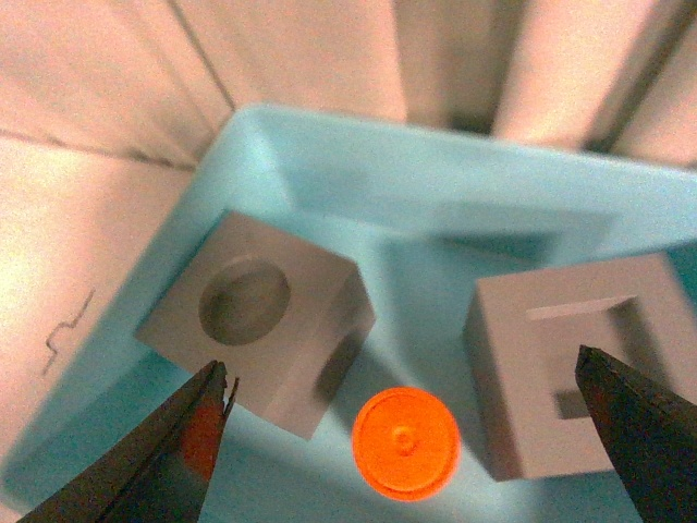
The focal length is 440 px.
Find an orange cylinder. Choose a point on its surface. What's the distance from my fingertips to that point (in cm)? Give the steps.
Where the fingertips would meet: at (382, 364), depth ≈ 10.0 cm
Orange cylinder: at (405, 442), depth ≈ 18.3 cm
Ahead = object depth - fingertip depth = 18.3 - 10.0 = 8.3 cm
Right of the fingertips ≈ 1.6 cm
Down from the fingertips ≈ 5.2 cm
Distance = √(ahead² + right² + down²) = √(8.3² + 1.6² + 5.2²) = 9.9 cm
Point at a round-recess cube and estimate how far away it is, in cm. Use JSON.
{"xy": [260, 316], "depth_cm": 22.6}
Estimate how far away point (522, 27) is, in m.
0.173
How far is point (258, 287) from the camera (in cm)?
23.4
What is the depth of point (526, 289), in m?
0.207
